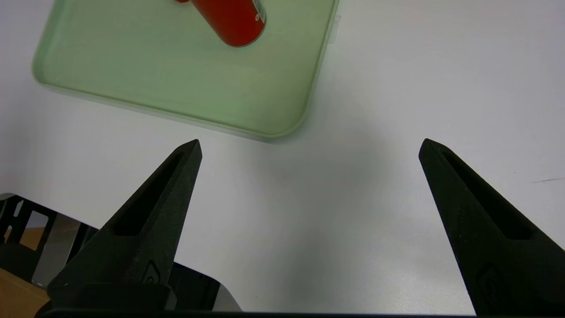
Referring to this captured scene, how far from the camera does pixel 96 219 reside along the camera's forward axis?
323 millimetres

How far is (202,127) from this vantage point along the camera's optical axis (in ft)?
1.00

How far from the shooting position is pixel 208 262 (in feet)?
0.92

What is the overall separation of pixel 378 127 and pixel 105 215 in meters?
0.31

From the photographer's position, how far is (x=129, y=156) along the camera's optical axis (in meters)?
0.32

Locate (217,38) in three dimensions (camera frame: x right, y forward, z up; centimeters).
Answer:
(-7.4, 31.5, 13.5)

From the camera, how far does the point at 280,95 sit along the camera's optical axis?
28.5 cm

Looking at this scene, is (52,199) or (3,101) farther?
(3,101)

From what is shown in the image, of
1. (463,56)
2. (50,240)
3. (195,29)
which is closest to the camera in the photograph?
(463,56)

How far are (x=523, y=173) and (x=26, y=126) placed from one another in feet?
1.82

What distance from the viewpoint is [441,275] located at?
225mm

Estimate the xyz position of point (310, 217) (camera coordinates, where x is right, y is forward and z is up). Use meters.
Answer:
(0.024, 0.260, -0.052)

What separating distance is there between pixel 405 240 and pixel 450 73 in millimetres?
150

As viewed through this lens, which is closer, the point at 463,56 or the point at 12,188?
the point at 463,56

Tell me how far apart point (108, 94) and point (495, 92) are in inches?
15.95

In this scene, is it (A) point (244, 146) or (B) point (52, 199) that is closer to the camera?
(A) point (244, 146)

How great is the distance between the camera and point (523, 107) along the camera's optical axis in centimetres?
22.9

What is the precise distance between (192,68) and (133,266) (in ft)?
0.95

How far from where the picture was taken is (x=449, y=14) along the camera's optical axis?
0.26 meters

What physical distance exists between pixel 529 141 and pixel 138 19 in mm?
425

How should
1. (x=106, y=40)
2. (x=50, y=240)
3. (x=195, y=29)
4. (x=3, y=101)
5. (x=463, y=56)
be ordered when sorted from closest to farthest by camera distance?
1. (x=463, y=56)
2. (x=195, y=29)
3. (x=106, y=40)
4. (x=3, y=101)
5. (x=50, y=240)

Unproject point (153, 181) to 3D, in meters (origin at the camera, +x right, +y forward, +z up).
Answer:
(-0.042, 0.092, -0.007)

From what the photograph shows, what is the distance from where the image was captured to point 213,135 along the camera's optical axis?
0.984 feet
